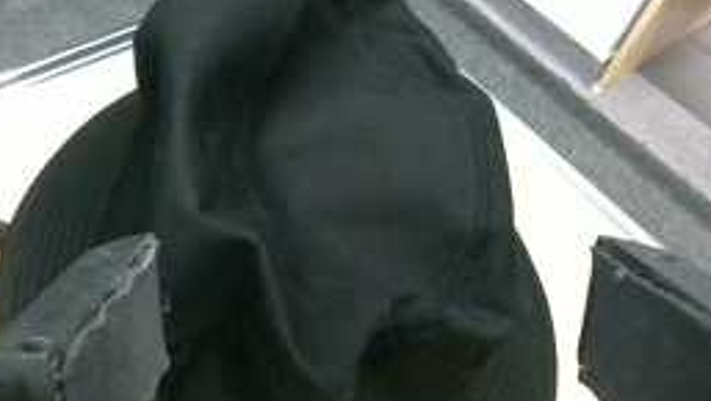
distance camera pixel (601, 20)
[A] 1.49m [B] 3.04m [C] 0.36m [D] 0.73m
A
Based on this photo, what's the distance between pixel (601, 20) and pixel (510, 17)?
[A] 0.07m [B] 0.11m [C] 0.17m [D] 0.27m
D
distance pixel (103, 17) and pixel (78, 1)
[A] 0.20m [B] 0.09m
B
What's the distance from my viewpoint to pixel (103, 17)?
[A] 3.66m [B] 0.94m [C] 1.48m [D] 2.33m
C
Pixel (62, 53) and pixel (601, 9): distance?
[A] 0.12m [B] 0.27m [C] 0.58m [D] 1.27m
D
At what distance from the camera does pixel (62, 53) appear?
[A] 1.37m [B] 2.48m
A
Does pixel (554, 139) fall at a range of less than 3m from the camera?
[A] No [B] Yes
B
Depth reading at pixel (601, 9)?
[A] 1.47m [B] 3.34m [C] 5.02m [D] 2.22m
A
